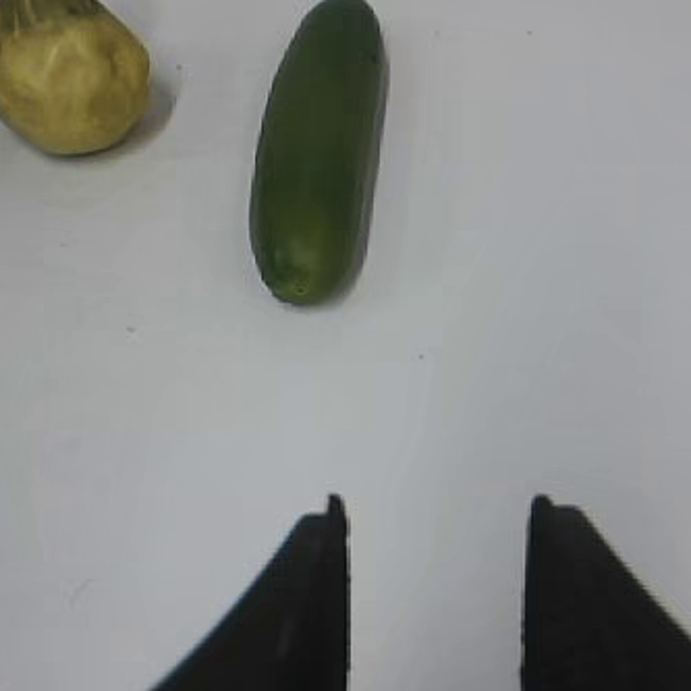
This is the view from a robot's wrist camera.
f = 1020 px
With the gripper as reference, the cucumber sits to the left.
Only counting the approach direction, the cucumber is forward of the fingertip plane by 317 mm.
